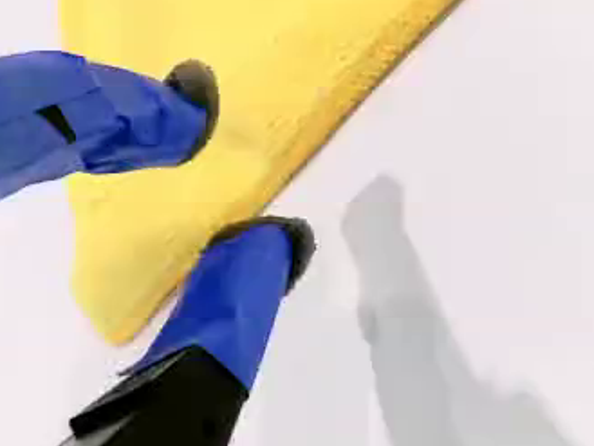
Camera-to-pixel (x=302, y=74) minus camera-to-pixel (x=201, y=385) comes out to 3.8 inches.
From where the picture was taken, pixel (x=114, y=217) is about 11.9 inches away.
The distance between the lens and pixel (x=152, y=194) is 10.8 inches.
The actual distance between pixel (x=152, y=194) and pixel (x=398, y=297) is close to 5.2 inches.
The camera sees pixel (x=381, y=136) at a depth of 6.8 inches.
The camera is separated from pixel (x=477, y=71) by 5.9 inches.
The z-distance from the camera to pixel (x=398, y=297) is 6.4 inches.
